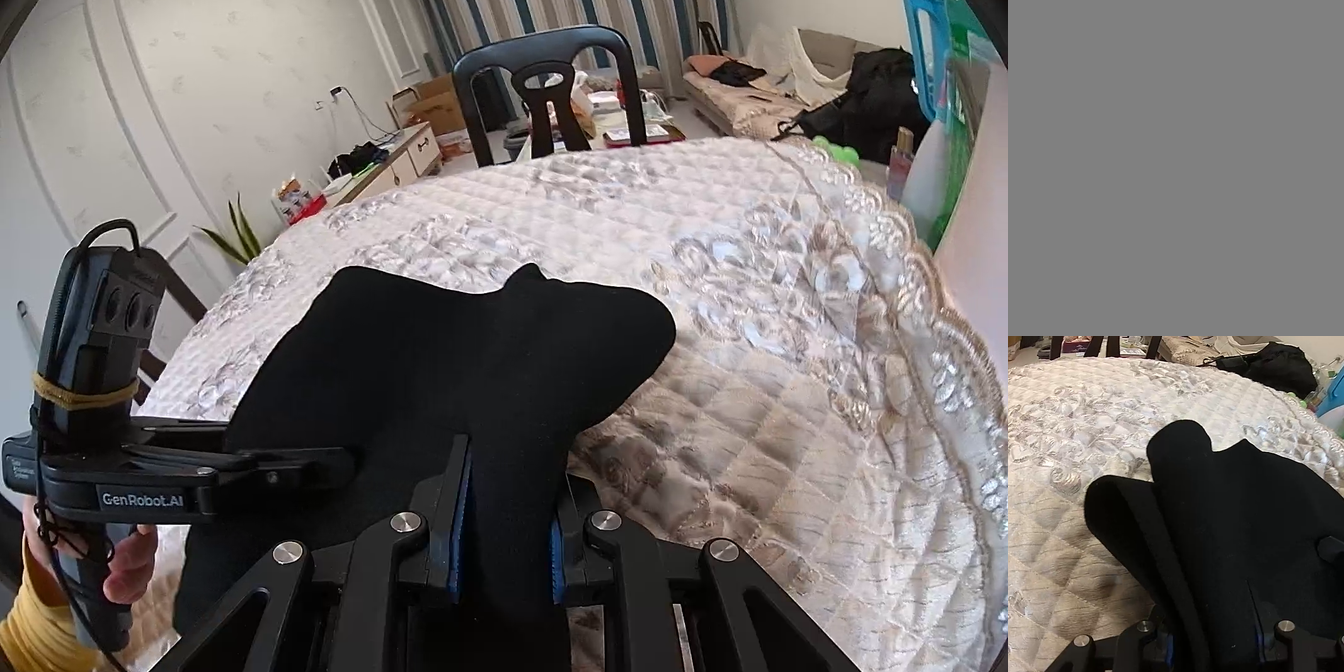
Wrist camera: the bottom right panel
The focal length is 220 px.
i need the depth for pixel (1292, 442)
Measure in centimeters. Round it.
32 cm

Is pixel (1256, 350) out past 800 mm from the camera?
Yes

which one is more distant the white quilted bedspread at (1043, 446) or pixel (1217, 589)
The white quilted bedspread at (1043, 446)

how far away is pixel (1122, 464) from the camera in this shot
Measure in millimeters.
197 mm

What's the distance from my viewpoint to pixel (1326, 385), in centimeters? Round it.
56 cm

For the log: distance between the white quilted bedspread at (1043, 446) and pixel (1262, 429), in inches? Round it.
12 in

